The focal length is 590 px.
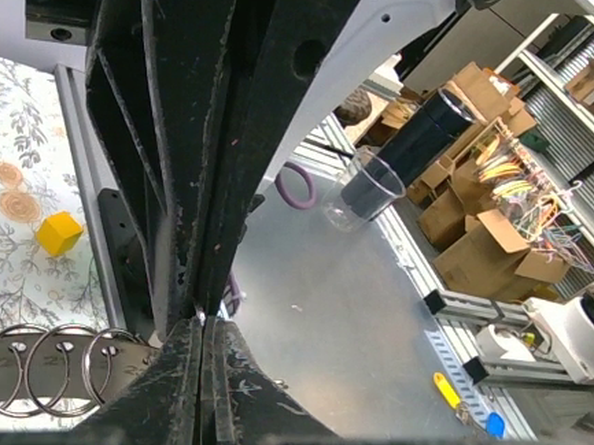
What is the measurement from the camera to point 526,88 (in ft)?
13.942

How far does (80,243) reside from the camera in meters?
0.510

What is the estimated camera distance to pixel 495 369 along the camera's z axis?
2.667 feet

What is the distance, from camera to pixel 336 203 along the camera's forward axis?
86.3cm

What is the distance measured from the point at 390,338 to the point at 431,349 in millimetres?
78

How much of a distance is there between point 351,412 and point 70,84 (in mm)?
484

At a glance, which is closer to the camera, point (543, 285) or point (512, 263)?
point (512, 263)

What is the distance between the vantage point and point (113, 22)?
5.76 inches

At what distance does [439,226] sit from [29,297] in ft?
10.096

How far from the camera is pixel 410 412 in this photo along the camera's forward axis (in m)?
0.653

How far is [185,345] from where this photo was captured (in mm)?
117

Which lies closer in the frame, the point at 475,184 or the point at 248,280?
the point at 248,280

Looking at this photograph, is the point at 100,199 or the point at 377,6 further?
the point at 100,199

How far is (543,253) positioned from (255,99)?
3.042 meters

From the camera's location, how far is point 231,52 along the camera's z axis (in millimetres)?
126

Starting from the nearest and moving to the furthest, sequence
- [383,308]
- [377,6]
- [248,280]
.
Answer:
[377,6], [248,280], [383,308]

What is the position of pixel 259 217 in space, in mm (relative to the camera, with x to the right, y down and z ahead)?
(-48, -6, 738)

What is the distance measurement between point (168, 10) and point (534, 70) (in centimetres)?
434.2

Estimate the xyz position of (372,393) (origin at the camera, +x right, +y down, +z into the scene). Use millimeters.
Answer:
(79, 183, 635)

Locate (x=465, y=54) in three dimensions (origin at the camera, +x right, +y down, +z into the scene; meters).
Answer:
(1.122, -1.138, 4.257)

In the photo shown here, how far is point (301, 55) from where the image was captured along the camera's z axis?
131 millimetres

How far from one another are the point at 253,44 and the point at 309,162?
32.44 inches

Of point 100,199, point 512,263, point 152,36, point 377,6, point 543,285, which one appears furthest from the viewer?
point 543,285
